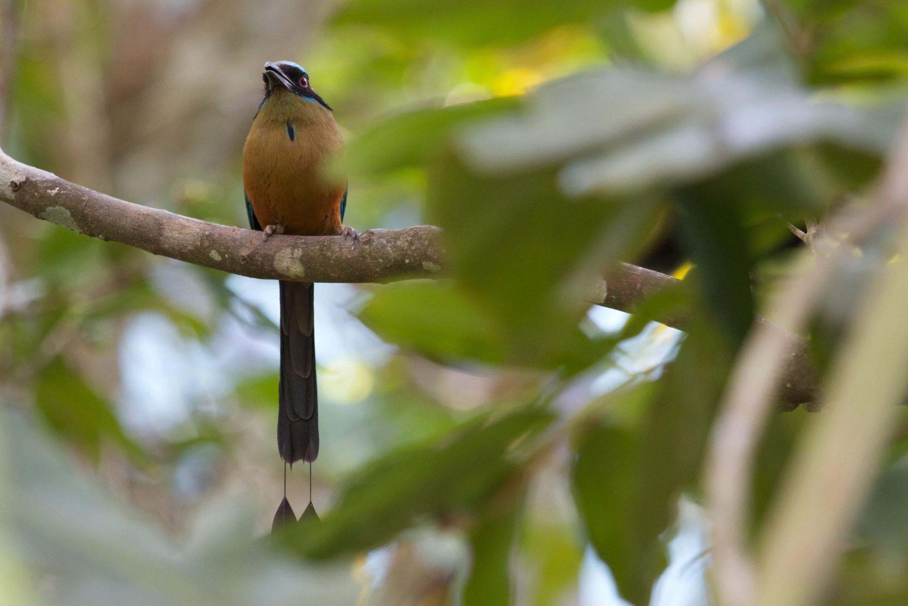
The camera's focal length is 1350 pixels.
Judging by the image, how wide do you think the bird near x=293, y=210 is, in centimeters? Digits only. 9.4
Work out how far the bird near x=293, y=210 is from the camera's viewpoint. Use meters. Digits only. 1.287
